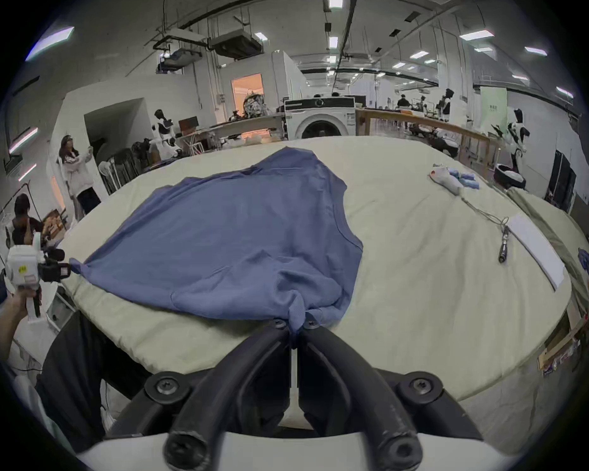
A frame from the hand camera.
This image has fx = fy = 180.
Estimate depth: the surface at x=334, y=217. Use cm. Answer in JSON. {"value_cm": 27.9}
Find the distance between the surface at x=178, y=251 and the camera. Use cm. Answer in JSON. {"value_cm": 26.9}
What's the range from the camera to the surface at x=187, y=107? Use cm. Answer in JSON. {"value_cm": 414.7}
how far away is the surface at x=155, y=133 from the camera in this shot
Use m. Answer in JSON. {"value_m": 2.617}
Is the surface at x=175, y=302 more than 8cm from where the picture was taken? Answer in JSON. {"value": true}
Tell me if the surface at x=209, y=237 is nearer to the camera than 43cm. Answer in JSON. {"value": true}
